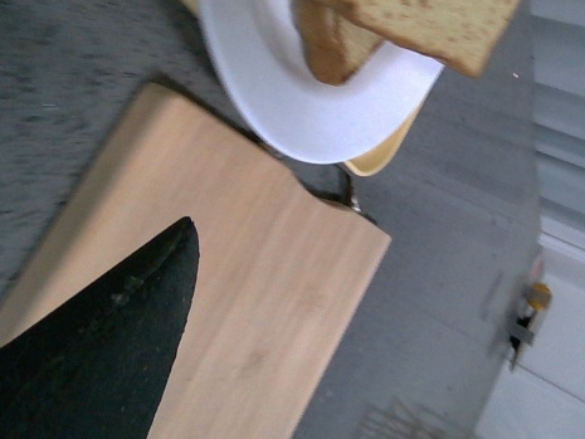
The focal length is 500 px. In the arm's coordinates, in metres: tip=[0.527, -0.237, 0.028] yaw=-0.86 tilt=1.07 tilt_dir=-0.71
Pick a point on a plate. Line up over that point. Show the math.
Plate: pixel (232, 28)
Going straight down, the gripper lands at: (62, 129)
Offset right in the image ≈ 0.030 m
Offset up in the image ≈ 0.031 m
Image right, in the arm's axes = (cos(yaw), sin(yaw)) = (cos(-0.86), sin(-0.86)) = (0.652, -0.758)
Image up, in the arm's axes = (-sin(yaw), cos(yaw)) = (0.758, 0.652)
Move = offset right × image right + offset up × image up = 0.030 × (0.652, -0.758) + 0.031 × (0.758, 0.652) = (0.043, -0.003) m
New position = tip + move = (0.527, -0.237) + (0.043, -0.003) = (0.570, -0.240) m
Length of the move = √(0.043² + (-0.003)²) = 0.043 m
Lined up already (within 0.02 m)? 0.043 ≥ 0.02, so no
